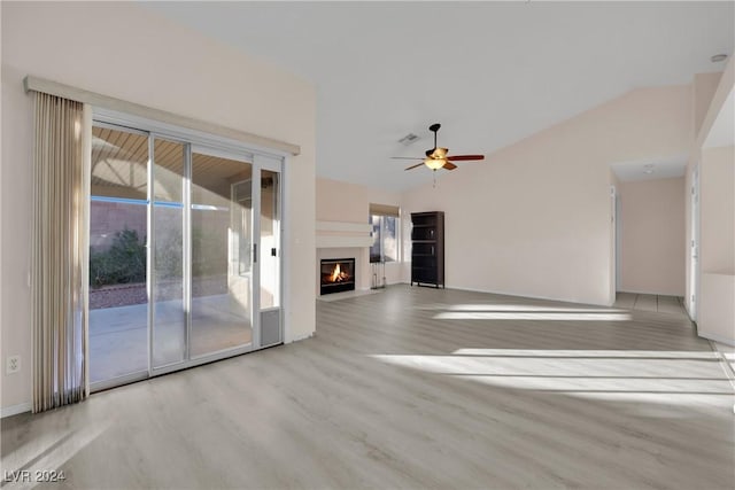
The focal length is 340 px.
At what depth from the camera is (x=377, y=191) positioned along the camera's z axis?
9.39 m

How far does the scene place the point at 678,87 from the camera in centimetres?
578

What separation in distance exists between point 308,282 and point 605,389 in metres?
3.36

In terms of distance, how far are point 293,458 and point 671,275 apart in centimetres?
924

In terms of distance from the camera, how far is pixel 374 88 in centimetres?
495

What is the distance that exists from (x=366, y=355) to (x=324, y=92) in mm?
3600

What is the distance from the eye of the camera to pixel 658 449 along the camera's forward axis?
2104 mm

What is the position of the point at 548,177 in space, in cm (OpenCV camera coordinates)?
(397, -149, 743)

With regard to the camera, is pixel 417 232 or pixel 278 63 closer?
pixel 278 63

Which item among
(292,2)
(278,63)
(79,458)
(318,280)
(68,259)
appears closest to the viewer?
(79,458)

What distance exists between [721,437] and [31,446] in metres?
4.41

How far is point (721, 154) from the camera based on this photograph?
459 cm

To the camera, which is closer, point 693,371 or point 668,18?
point 693,371

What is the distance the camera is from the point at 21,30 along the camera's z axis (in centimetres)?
248

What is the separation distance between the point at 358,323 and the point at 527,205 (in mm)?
5027

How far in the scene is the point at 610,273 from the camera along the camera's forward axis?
6672 mm

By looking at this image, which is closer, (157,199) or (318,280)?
(157,199)

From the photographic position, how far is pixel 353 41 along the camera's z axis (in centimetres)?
392

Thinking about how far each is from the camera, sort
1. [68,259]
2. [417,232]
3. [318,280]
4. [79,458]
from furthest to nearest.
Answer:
[417,232] > [318,280] > [68,259] > [79,458]

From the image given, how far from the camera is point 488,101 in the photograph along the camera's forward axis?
589 cm

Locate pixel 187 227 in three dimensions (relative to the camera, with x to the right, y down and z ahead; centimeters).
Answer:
(-182, -17, 342)

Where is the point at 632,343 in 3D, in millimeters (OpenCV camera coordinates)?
(3343, 1247, 4277)

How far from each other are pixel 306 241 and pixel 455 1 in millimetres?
3194
